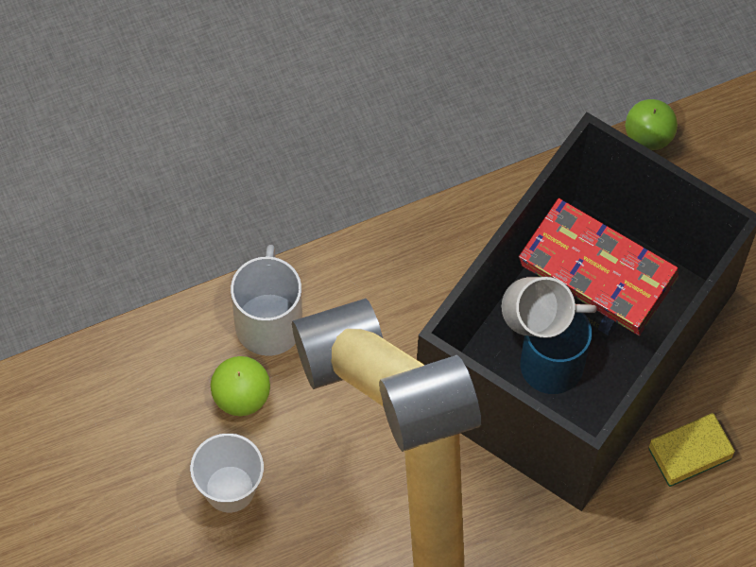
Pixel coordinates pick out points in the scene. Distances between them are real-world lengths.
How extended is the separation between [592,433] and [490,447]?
13.6 centimetres

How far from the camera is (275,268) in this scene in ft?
9.77

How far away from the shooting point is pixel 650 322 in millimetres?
3044

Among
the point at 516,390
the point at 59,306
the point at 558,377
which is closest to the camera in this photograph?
the point at 516,390

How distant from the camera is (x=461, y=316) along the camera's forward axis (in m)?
2.90

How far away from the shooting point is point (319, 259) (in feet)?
10.11

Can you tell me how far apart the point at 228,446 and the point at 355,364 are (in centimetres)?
61.7

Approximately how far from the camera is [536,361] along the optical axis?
2927 mm

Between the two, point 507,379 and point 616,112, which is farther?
point 616,112

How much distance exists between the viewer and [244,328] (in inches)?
116.82

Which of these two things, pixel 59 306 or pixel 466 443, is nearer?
pixel 466 443

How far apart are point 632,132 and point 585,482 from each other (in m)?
0.54

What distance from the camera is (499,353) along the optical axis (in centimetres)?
302.3

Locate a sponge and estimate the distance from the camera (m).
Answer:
[691,450], 2.939 m

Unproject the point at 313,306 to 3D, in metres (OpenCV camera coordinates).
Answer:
(-0.086, 0.031, 3.052)

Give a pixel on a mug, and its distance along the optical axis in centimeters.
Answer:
[540,306], 291.6 centimeters

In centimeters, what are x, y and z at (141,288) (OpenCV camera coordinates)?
(-41.0, 0.9, 398.4)

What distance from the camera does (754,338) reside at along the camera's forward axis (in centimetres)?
303.9

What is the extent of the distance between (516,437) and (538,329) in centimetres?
14.5
